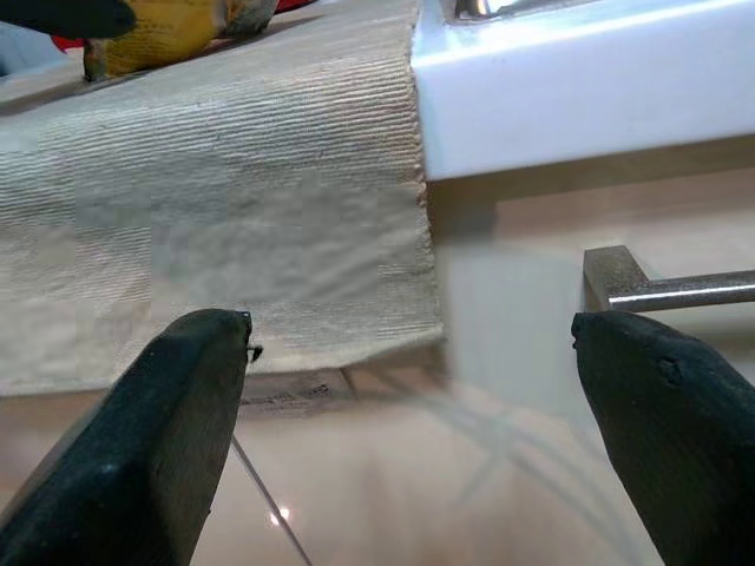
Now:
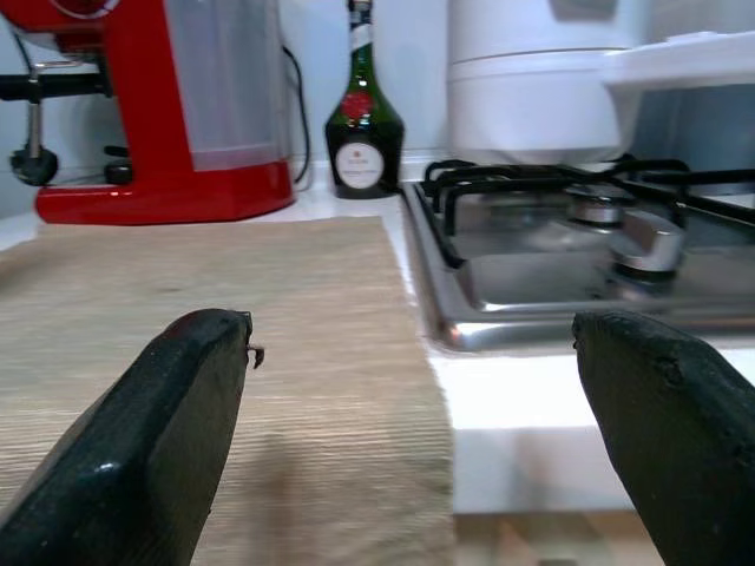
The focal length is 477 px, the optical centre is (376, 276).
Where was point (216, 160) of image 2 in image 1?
out of view
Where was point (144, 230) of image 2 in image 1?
hidden
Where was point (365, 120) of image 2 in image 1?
out of view
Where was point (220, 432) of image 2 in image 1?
on the gripper
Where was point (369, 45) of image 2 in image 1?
out of view
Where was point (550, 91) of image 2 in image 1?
out of view
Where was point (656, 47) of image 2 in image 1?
out of view
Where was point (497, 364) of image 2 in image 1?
out of view
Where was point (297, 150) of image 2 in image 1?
out of view
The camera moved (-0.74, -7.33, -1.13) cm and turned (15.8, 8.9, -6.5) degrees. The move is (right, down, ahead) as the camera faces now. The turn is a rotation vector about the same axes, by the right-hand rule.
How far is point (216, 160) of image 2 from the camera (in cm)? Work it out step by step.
Same point in image 1: out of view, so can't triangulate
Depth ≈ 46.8 cm
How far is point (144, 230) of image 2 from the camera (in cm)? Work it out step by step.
Same point in image 1: hidden, so can't triangulate
Depth ≈ 43.6 cm
